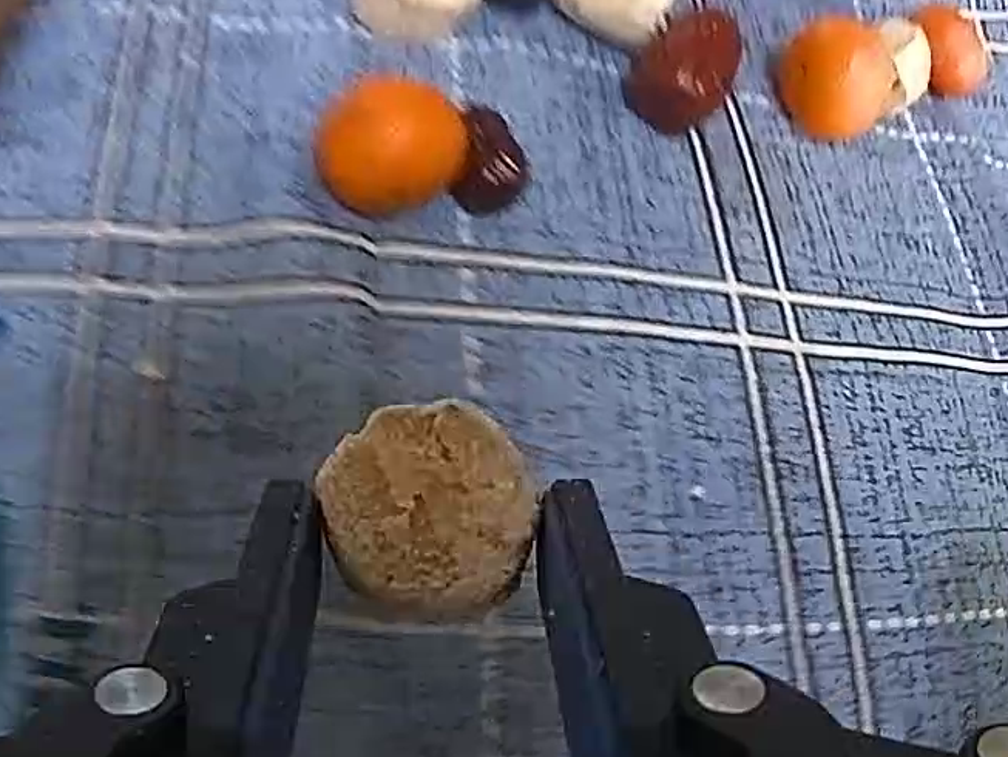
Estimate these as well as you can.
**Question:** Can I get the width of the pale beige round fruit seen at [429, 498] (inches)? Answer in JSON.
**Answer:** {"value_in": 1.0}

**Question:** the depth at the pale beige round fruit seen at [429, 498] (inches)? Answer in JSON.
**Answer:** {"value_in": 4.4}

